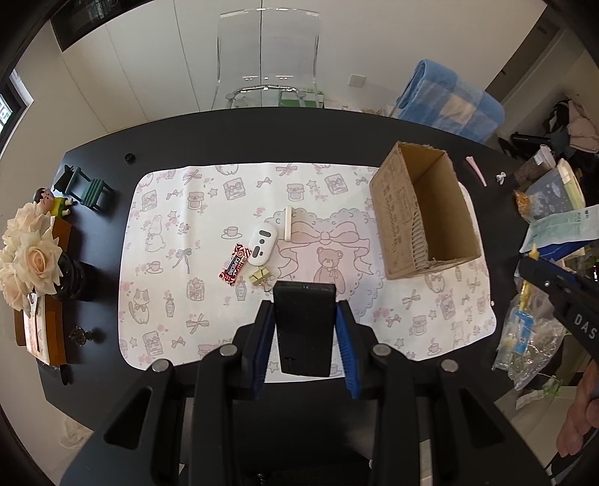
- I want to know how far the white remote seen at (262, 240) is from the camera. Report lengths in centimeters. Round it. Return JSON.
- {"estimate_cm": 37}
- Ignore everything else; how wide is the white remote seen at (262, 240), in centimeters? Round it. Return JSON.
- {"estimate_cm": 4}
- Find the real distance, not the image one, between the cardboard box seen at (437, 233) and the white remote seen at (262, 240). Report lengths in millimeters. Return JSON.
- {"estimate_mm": 307}
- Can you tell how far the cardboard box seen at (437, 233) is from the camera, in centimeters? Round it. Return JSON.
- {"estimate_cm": 37}
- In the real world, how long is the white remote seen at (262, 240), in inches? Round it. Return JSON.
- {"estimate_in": 3}
